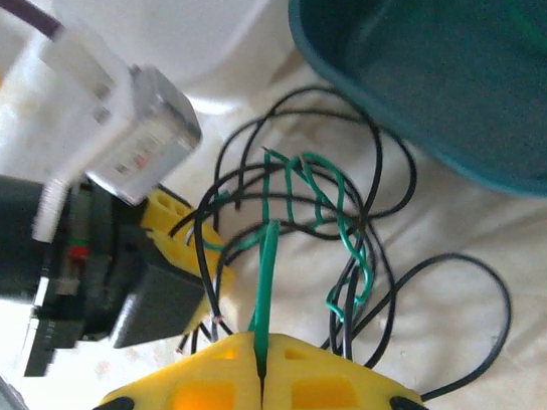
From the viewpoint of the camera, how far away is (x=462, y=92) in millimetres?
209

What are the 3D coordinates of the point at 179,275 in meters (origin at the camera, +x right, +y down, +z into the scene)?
(-0.041, 0.031, 0.172)

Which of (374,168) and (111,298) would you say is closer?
(111,298)

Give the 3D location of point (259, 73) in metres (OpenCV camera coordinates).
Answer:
(-0.008, -0.077, 0.231)

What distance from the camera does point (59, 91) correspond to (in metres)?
0.324

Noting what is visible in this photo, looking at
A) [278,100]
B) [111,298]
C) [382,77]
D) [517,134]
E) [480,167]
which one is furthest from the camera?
[278,100]

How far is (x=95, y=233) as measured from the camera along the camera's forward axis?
0.158m

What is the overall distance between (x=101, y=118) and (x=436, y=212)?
0.164 meters

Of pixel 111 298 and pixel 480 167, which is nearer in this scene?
pixel 480 167

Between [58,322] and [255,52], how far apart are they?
0.158 metres

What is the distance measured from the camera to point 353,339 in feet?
0.678

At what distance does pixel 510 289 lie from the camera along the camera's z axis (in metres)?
0.189

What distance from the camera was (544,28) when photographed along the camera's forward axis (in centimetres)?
19.9

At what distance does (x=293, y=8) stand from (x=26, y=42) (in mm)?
301

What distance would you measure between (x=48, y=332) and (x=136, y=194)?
65 millimetres

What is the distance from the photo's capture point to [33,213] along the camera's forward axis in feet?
0.499

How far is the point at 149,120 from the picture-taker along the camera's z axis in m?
0.126
